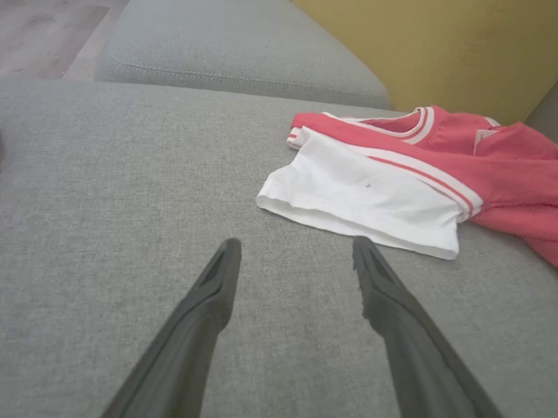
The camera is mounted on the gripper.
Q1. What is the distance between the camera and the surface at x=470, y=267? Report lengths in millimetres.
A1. 183 mm

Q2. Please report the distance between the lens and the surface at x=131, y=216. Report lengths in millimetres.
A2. 166 mm

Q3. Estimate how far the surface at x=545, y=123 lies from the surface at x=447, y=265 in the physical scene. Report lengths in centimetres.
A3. 70.6 cm

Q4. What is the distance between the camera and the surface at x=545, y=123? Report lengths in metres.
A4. 0.612 m

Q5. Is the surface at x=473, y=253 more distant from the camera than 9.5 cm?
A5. yes

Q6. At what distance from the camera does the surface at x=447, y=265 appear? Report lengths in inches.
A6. 7.1 in

